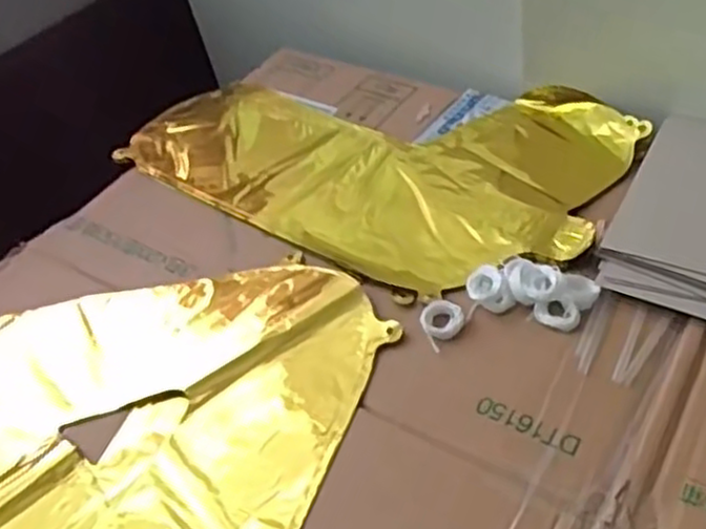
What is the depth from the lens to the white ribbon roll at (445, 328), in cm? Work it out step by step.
Edges: (426, 336), (460, 306)
Physical size across the view ≈ 2.9 cm
Apparent size = √((460 - 426)² + (336 - 306)²) = 45 px
Focal length ≈ 770 px
Distance from the camera = focal length × physical size / apparent size = 770 × 2.9 / 45 = 49.6 cm
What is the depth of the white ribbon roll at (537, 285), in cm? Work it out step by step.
Edges: (505, 275), (563, 275)
Physical size across the view ≈ 3.7 cm
Apparent size = 563 - 505 = 58 px
Distance from the camera = focal length × physical size / apparent size = 770 × 3.7 / 58 = 49.1 cm
